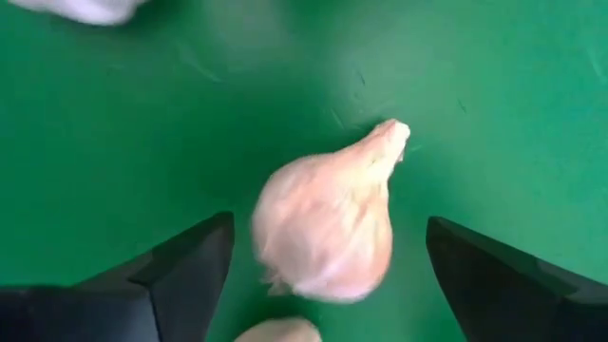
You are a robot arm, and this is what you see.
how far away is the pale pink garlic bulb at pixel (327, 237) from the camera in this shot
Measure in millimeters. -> Depth: 83mm.
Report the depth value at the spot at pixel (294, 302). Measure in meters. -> 0.136m from the camera.
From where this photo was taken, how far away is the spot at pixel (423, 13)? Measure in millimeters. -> Looks like 106mm.
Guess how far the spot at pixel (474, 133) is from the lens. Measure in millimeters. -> It's roughly 118mm from the lens.
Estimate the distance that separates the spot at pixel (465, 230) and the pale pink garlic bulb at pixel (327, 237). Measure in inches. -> Straight line: 1.7in.
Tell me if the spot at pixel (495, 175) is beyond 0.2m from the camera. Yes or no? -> no
